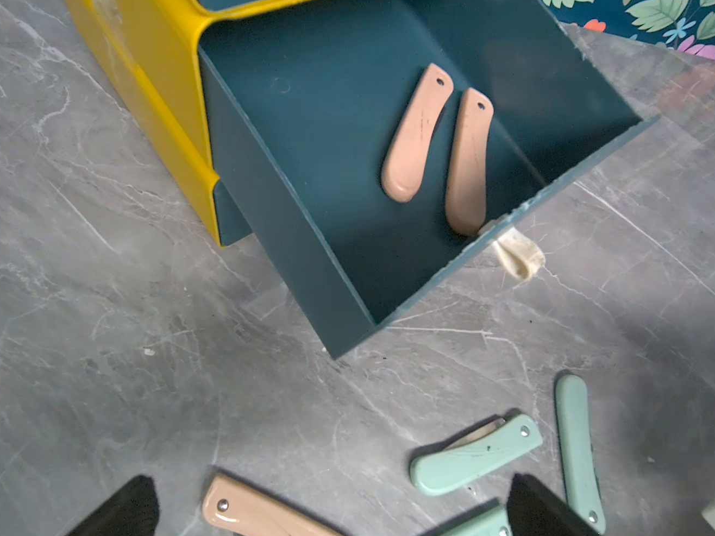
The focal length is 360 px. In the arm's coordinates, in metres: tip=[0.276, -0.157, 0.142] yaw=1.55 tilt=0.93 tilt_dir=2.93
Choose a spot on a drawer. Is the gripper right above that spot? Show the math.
Drawer: at (312, 71)
Going straight down, the gripper lands at: (285, 481)
Gap right in the image ≈ -0.007 m (as if seen from straight overhead; perspective puts the point's pixel right of the landing spot)
Gap up in the image ≈ 0.203 m
Image right, in the arm's axes = (cos(yaw), sin(yaw)) = (cos(1.55), sin(1.55)) = (0.021, 1.000)
Image up, in the arm's axes = (-sin(yaw), cos(yaw)) = (-1.000, 0.021)
Move = gap right × image right + gap up × image up = -0.007 × (0.021, 1.000) + 0.203 × (-1.000, 0.021) = (-0.203, -0.003) m
New position = tip + move = (0.276, -0.157) + (-0.203, -0.003) = (0.073, -0.160) m
Distance to move = √((-0.203)² + (-0.003)²) = 0.203 m
Lined up (within 0.02 m)? 0.203 ≥ 0.02, so no
